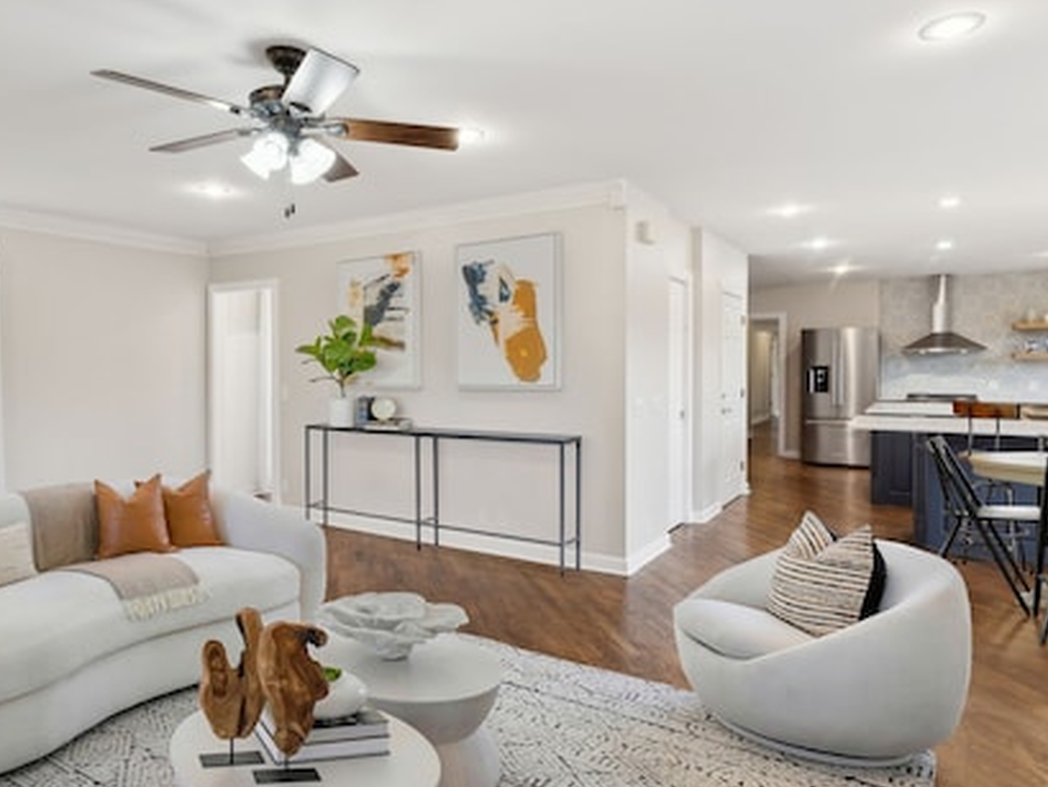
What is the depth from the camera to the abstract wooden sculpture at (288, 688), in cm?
175.9
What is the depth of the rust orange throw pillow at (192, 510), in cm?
366.0
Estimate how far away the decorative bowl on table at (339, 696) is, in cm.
192.1
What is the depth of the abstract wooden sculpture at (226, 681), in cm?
176.9
